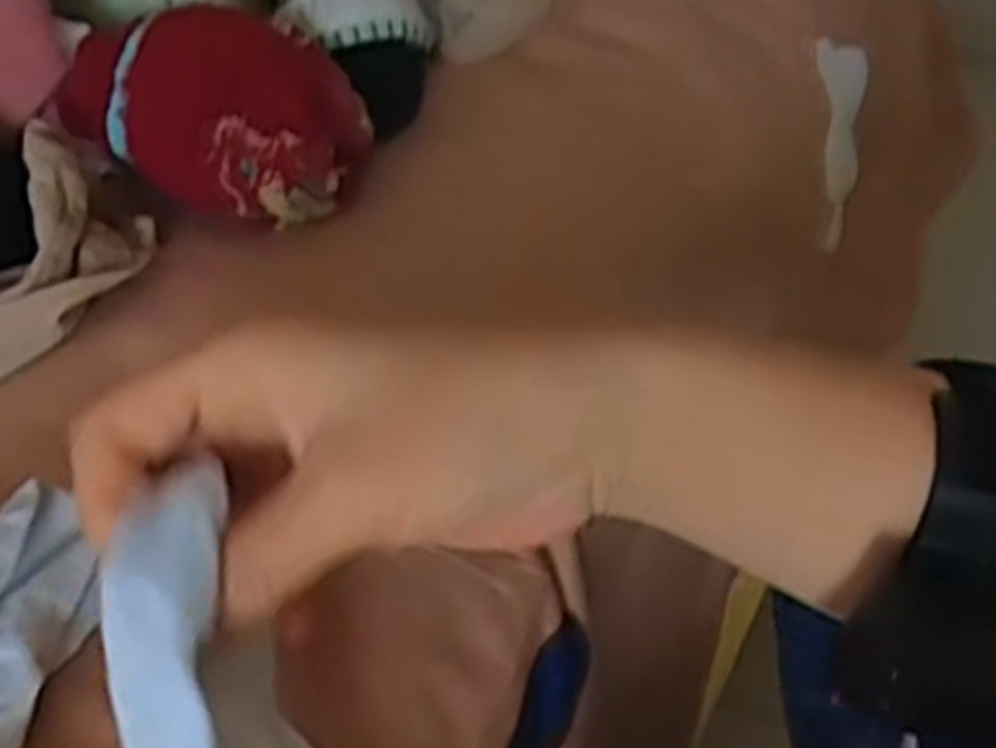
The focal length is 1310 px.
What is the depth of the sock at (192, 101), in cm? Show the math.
Edge pixels: (78, 43), (352, 172)
Real size ~ 10.5 cm
Size in pixels = sqrt((352 - 78)**2 + (172 - 43)**2) = 303 px
Depth = focal length * real size / size in pixels = 1310 * 10.5 / 303 = 45.4 cm
